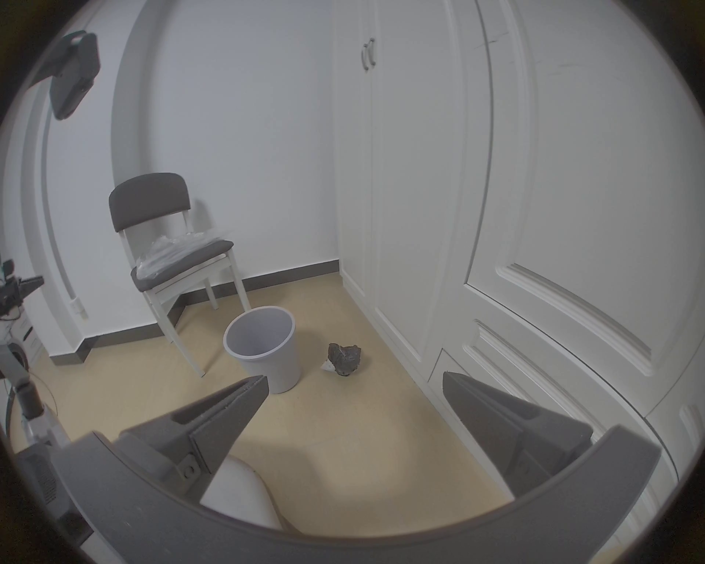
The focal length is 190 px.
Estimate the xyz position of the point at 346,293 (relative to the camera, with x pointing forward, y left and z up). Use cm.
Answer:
(113.7, 3.6, -6.1)

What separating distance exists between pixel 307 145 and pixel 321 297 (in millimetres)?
887

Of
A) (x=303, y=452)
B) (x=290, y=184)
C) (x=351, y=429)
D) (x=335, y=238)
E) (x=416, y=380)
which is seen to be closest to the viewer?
(x=303, y=452)

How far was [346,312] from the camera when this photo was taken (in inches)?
38.55

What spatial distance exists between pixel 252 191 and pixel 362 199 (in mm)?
674

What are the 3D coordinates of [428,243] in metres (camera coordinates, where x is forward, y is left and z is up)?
(0.418, -0.176, 0.092)

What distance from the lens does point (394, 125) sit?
400mm

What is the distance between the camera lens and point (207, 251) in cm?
57.8

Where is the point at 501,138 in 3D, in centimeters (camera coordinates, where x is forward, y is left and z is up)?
(19.3, -22.2, 21.7)

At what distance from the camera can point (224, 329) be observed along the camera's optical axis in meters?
0.852

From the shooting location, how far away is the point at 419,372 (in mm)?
557

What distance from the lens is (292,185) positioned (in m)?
0.990

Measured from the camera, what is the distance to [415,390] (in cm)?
58.8

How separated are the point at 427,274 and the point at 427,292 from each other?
4.9 centimetres

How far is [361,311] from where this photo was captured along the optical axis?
0.982m

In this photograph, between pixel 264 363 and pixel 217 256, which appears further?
pixel 217 256

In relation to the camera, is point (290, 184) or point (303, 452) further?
point (290, 184)

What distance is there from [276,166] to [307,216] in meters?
0.344

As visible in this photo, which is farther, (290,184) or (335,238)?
(335,238)

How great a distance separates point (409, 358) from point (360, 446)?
1.031ft

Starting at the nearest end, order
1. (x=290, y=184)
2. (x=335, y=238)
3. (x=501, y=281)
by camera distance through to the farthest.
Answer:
(x=501, y=281), (x=290, y=184), (x=335, y=238)

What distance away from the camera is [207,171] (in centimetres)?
76.4

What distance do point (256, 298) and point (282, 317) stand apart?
0.585m
